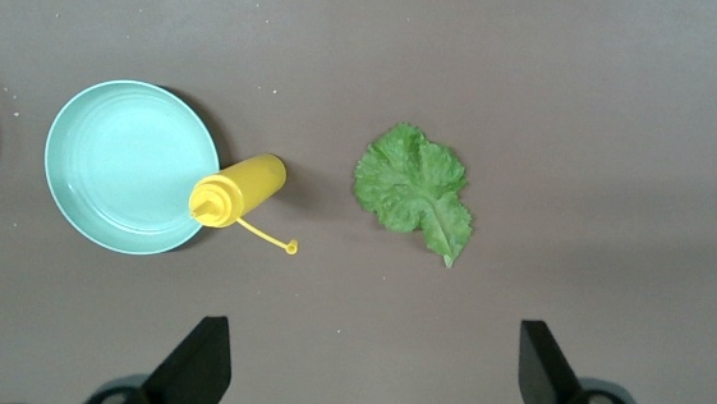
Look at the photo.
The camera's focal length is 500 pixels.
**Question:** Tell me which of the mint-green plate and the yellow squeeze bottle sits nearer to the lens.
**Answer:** The yellow squeeze bottle

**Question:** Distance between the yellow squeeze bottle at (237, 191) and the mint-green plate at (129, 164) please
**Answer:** Around 22.8 centimeters

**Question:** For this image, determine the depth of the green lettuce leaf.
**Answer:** Around 55.3 centimeters

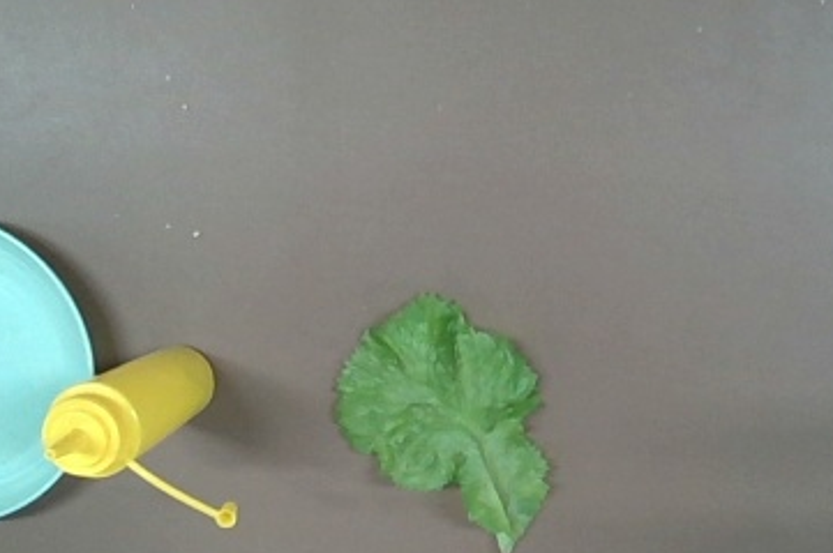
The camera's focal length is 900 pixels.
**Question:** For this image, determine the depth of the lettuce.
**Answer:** Around 55.3 centimeters

